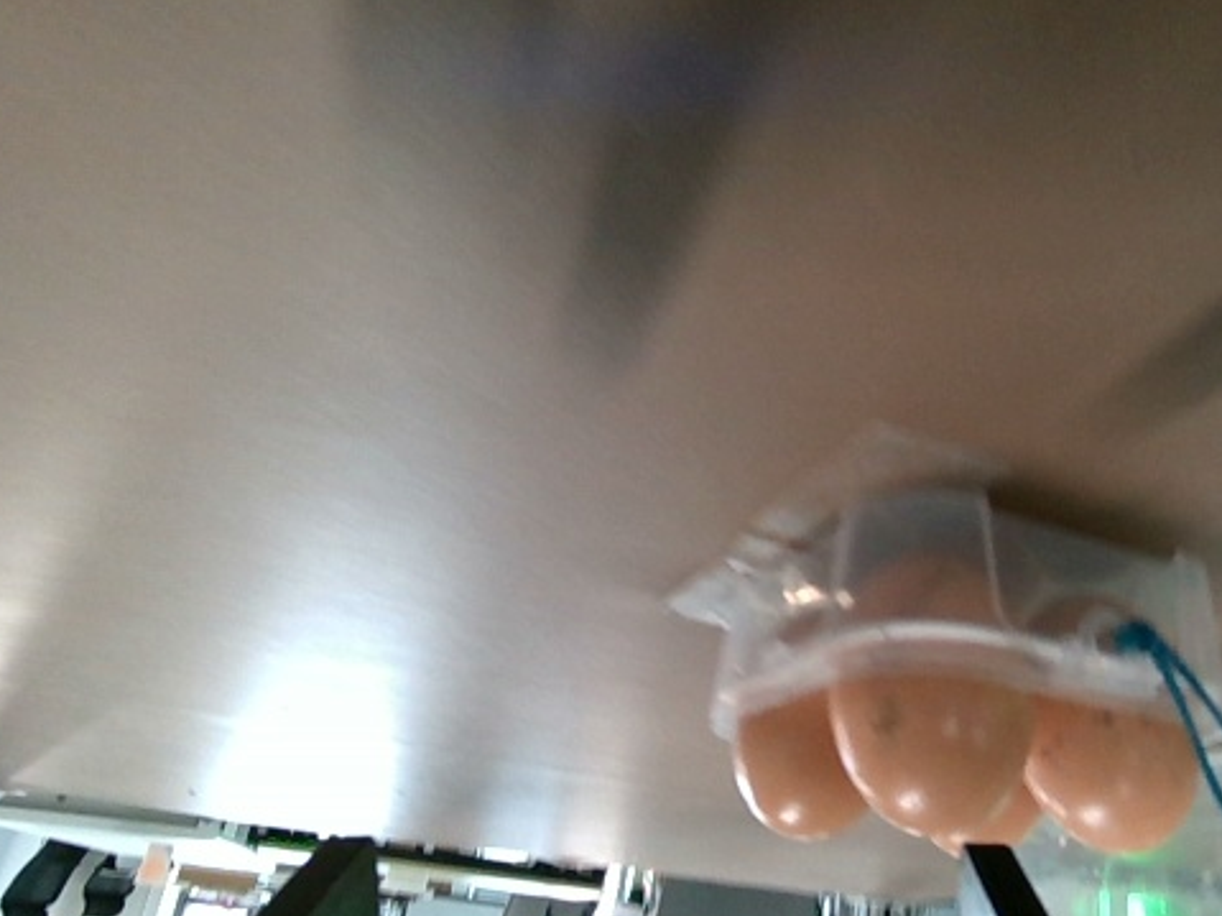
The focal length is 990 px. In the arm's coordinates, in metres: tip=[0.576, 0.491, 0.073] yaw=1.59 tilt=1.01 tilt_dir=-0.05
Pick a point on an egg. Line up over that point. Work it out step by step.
Egg: at (797, 787)
Spot straight below the gripper: (729, 453)
Error right in the picture ≈ 0.021 m
Error up in the picture ≈ -0.055 m
Picture right, in the arm's axes = (cos(yaw), sin(yaw)) = (cos(1.59), sin(1.59)) = (-0.019, 1.000)
Picture up, in the arm's axes = (-sin(yaw), cos(yaw)) = (-1.000, -0.019)
Move = error right × picture right + error up × picture up = 0.021 × (-0.019, 1.000) + (-0.055) × (-1.000, -0.019) = (0.055, 0.022) m
Target = tip + move = (0.576, 0.491) + (0.055, 0.022) = (0.631, 0.513) m
Distance to move = √(0.055² + 0.022²) = 0.059 m
Lined up before the move (within 0.02 m)? 0.059 ≥ 0.02, so no
